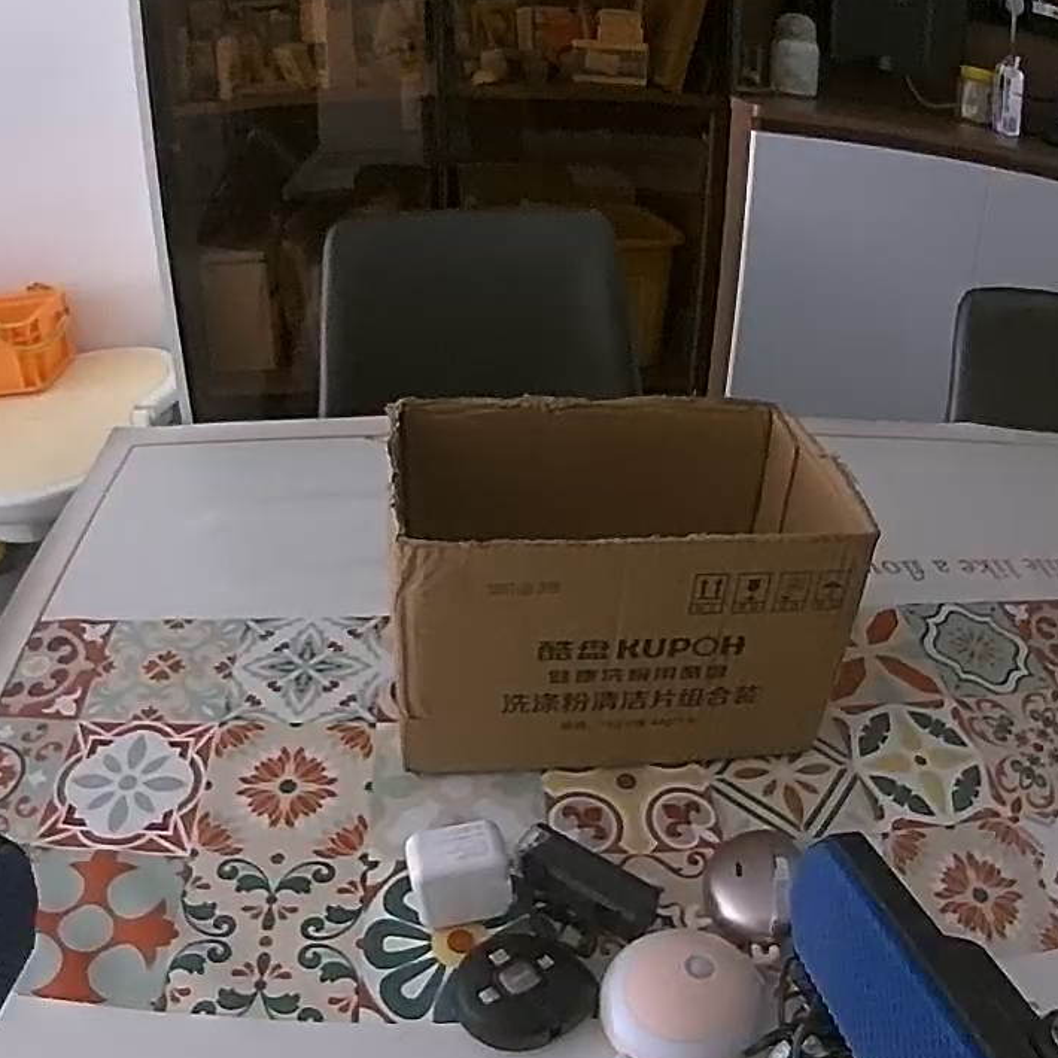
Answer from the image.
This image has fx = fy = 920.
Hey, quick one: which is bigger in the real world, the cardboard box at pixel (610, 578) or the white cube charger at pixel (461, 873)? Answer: The cardboard box
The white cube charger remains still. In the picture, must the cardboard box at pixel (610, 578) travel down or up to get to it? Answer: Down
